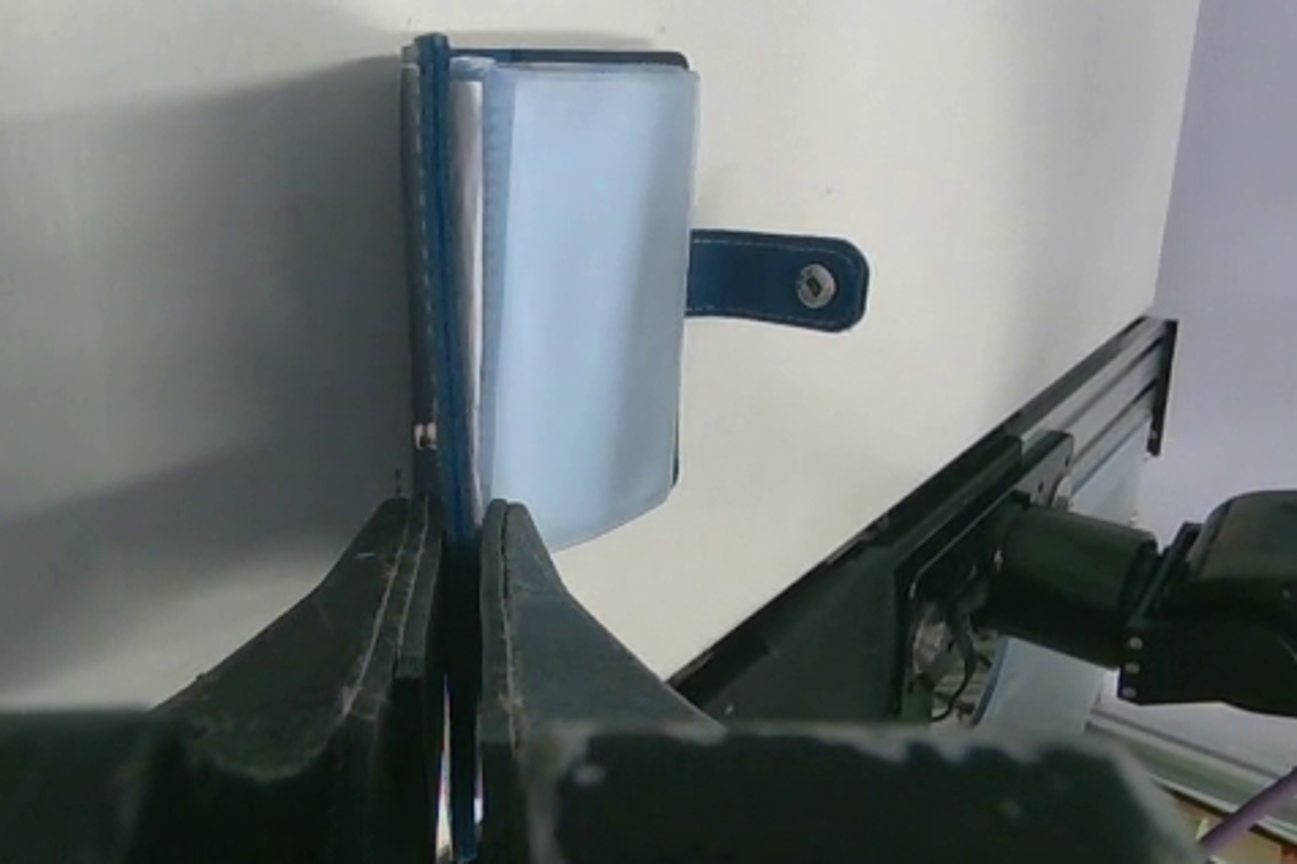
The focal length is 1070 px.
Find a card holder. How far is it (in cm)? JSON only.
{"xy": [559, 265], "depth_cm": 20.3}
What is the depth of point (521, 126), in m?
0.188
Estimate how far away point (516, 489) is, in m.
0.208
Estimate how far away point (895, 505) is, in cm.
40.9
